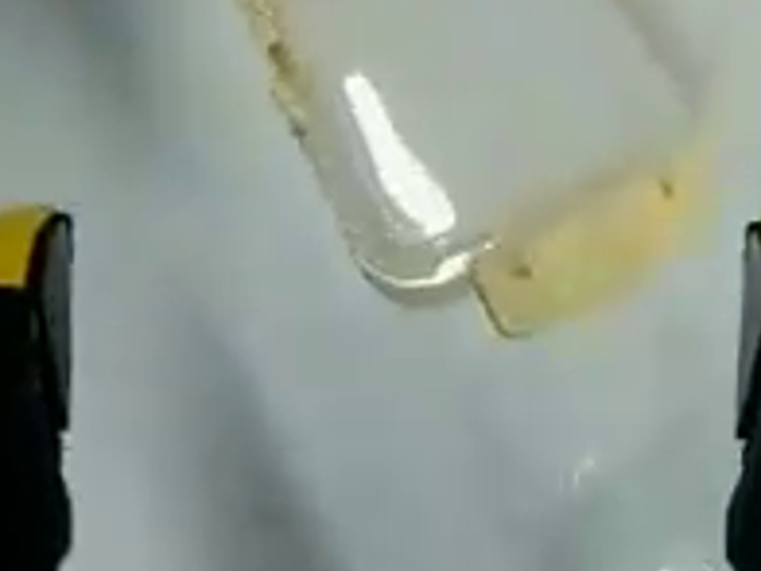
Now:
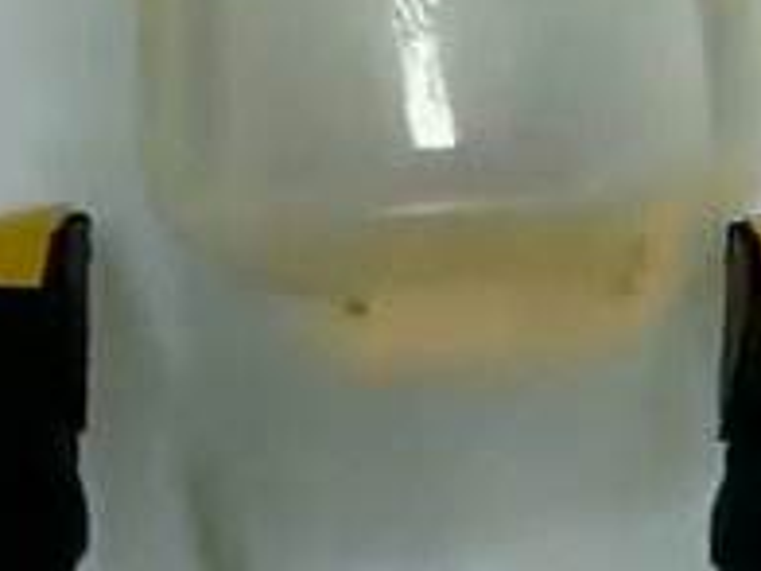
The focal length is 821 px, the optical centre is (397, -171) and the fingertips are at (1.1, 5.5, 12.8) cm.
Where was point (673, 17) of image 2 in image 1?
[622, 49]
